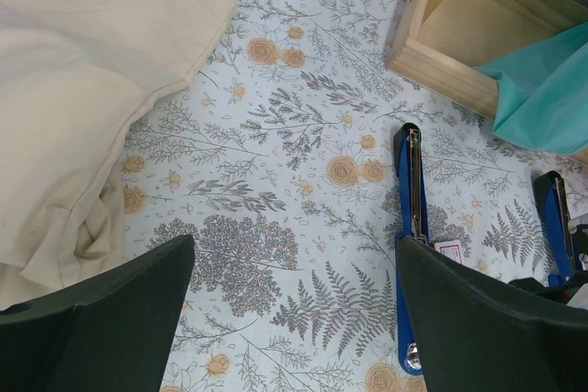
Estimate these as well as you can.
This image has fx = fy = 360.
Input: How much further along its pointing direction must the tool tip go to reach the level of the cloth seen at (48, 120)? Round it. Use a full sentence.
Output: The gripper's remaining advance to be level with the cloth seen at (48, 120) is 13 cm.
